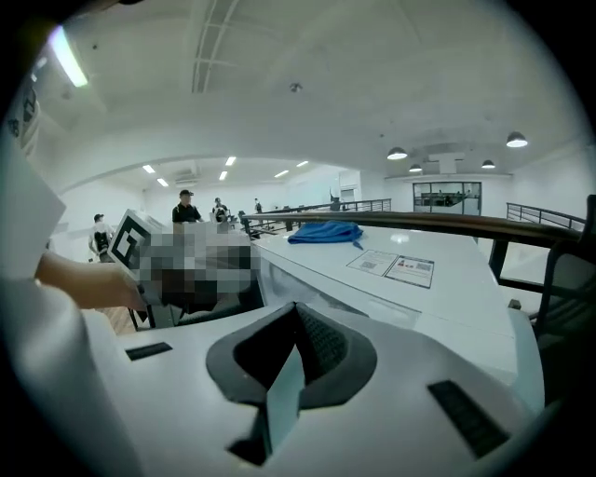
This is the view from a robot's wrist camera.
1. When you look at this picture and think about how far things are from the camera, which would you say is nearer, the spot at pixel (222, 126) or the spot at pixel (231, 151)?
The spot at pixel (222, 126).
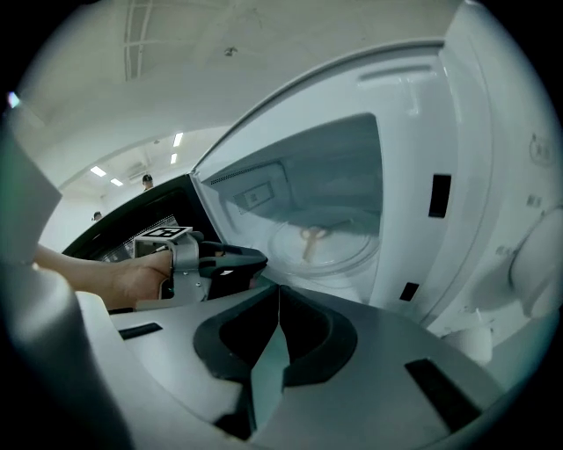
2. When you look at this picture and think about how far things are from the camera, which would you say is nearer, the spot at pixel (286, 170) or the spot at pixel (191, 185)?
The spot at pixel (191, 185).
